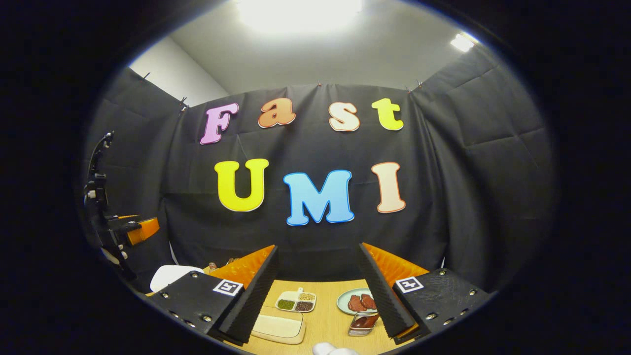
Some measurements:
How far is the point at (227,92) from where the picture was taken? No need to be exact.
I'd say 77 in.

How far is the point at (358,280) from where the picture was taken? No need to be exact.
I'd say 24 in.

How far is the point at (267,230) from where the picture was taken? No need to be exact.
I'd say 30 in.

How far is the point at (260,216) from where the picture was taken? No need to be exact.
I'd say 30 in.

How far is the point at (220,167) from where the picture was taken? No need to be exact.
I'd say 31 in.

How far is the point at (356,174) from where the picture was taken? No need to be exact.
I'd say 32 in.

